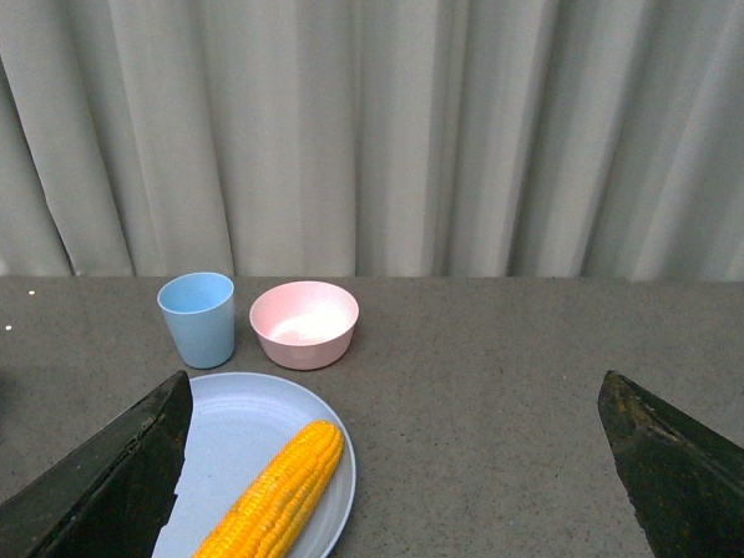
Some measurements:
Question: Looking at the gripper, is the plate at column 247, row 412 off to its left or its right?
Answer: Left.

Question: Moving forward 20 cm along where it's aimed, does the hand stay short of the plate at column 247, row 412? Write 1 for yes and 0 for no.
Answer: 1

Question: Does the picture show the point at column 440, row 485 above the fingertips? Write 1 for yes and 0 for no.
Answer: 0.

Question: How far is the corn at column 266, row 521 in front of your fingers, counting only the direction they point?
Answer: 128 mm.

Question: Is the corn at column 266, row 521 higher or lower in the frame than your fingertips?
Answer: Lower.

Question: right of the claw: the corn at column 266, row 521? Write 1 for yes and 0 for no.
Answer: 0

